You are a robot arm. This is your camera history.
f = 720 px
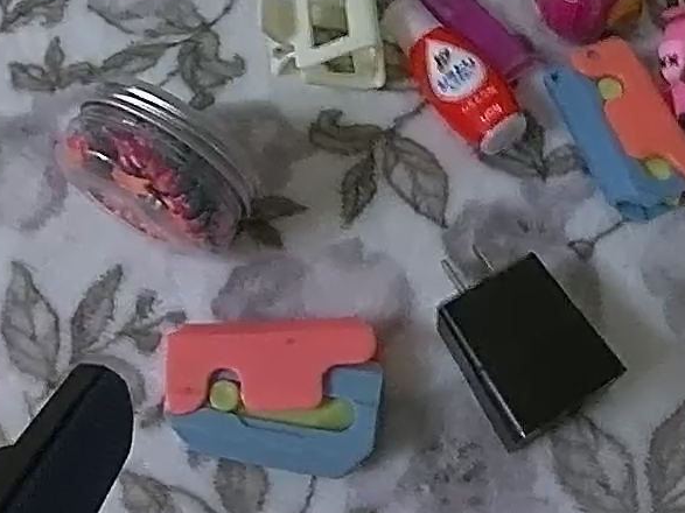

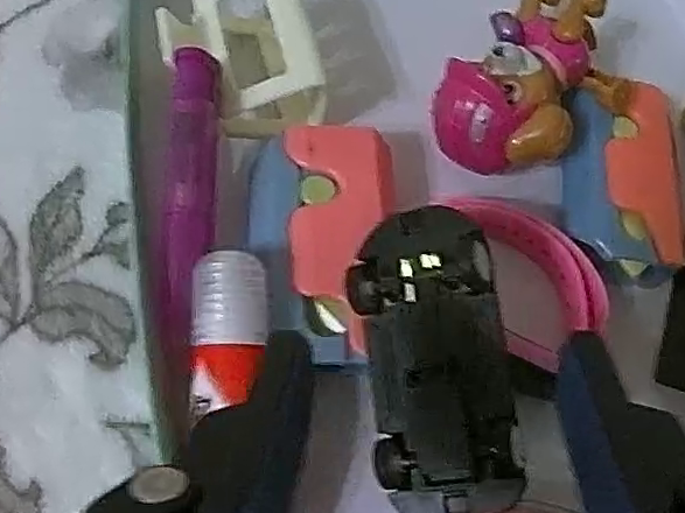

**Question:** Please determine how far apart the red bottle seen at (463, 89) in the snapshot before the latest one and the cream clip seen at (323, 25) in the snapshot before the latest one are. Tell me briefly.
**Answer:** Somewhere around 6.2 cm.

